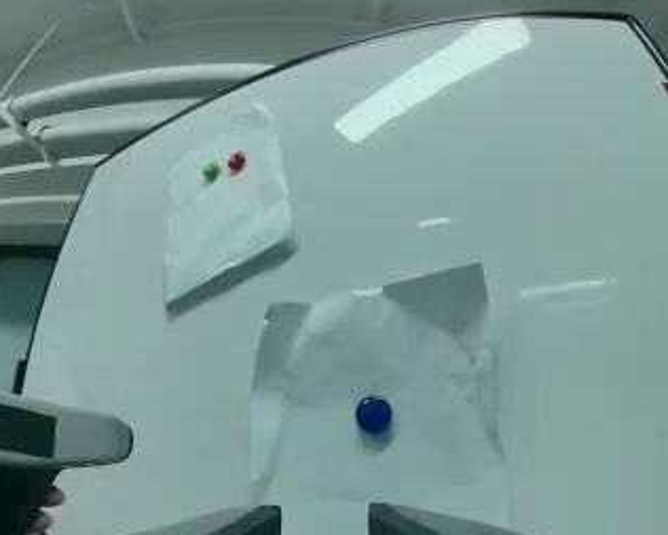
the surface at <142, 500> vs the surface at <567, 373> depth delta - 3 inches.
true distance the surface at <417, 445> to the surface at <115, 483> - 16 inches.
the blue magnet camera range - 9 inches.
